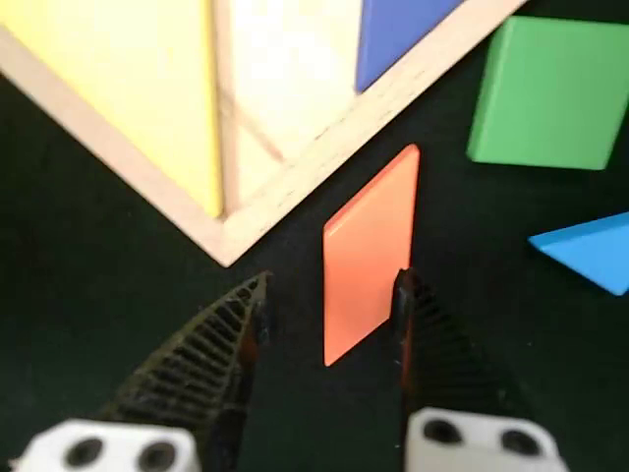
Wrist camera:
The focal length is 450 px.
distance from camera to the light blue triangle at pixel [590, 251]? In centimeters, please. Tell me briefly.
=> The estimated depth of the light blue triangle at pixel [590, 251] from the camera is 13.1cm.
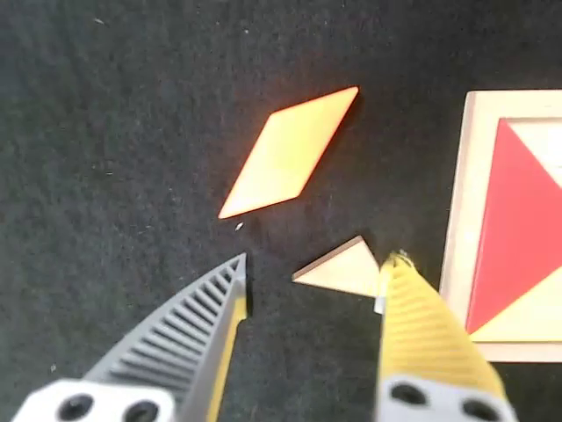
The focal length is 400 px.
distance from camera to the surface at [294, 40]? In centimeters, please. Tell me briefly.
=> The estimated depth of the surface at [294, 40] from the camera is 14.9cm.
